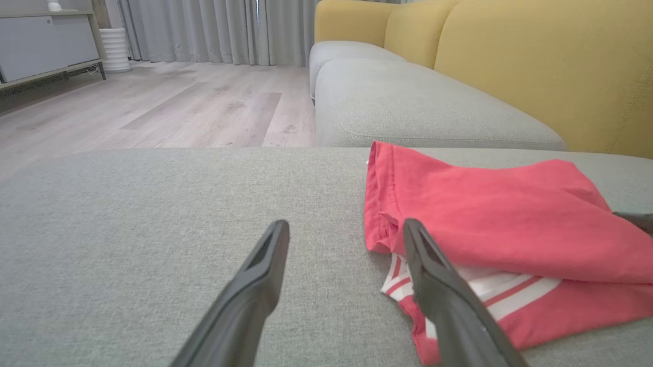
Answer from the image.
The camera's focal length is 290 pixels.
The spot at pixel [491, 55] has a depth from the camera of 101.7 centimetres.
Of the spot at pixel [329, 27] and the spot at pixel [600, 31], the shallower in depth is the spot at pixel [600, 31].
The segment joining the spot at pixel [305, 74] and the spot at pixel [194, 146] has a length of 194.2 centimetres.
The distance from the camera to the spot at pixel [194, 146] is 134.4 centimetres.
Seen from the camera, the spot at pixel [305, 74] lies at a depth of 301.1 centimetres.
